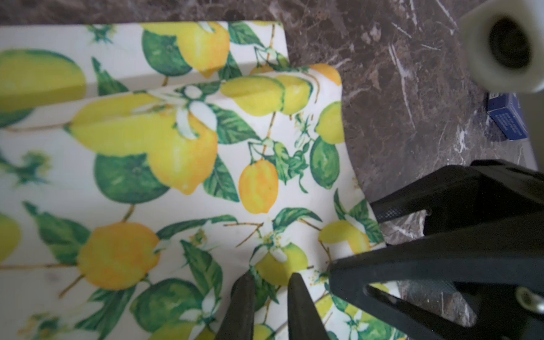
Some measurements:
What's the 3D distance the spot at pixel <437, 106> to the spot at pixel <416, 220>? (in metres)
0.111 metres.
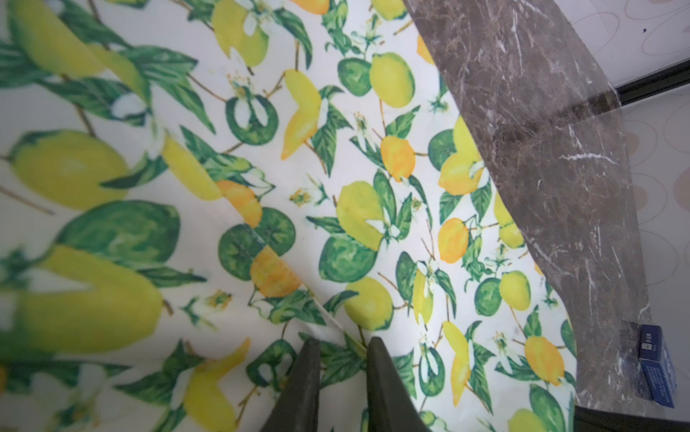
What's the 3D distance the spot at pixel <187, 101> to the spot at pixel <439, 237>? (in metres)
0.127 metres.
